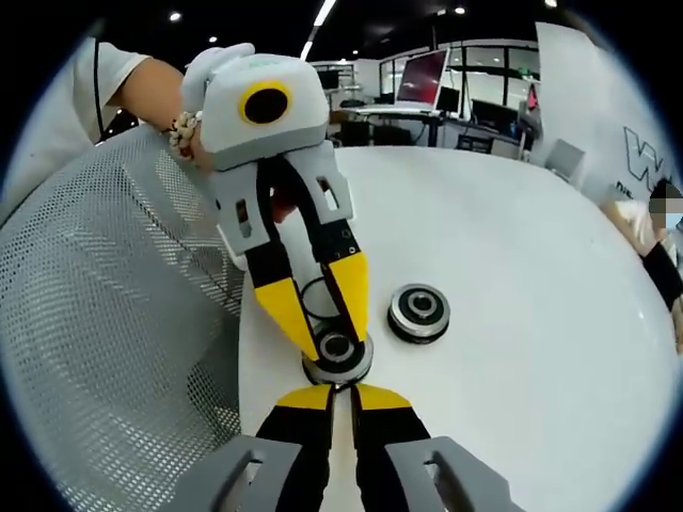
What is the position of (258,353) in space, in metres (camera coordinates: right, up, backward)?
(-0.058, -0.056, -0.140)

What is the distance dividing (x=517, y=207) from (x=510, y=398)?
0.34m

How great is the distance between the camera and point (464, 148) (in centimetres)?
165.7

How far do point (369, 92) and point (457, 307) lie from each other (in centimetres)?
559.1

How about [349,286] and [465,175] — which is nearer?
[349,286]

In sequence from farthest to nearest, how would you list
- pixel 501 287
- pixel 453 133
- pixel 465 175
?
pixel 453 133
pixel 465 175
pixel 501 287

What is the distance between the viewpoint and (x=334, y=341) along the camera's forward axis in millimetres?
127

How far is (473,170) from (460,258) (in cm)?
36.9

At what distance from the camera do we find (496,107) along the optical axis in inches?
71.35

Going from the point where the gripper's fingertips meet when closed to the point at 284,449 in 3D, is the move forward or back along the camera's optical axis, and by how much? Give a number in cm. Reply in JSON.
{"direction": "back", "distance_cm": 7.1}

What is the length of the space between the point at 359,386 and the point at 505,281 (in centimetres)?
17.6

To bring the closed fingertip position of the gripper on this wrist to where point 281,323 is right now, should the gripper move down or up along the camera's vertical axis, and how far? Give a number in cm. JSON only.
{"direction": "up", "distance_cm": 3.5}

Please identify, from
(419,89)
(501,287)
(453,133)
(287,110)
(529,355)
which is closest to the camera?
(287,110)

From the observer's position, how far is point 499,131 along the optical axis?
1.57 meters

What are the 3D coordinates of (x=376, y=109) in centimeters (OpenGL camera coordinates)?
(9.3, 47.0, -52.2)

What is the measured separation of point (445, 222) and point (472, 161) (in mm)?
415

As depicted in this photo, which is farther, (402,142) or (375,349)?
(402,142)

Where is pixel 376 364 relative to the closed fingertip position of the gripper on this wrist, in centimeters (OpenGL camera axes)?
(1.7, 0.3, -0.9)

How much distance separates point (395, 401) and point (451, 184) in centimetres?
38.1

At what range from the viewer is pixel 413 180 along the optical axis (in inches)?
13.78

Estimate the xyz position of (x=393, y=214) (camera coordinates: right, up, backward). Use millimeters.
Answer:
(60, 70, -265)

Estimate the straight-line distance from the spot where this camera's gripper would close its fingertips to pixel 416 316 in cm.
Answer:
5.6

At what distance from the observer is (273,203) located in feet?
0.54

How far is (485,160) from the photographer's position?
527mm

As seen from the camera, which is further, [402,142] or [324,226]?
[402,142]

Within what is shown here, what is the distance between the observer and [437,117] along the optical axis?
1.942 feet

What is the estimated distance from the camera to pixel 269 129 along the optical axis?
0.337ft
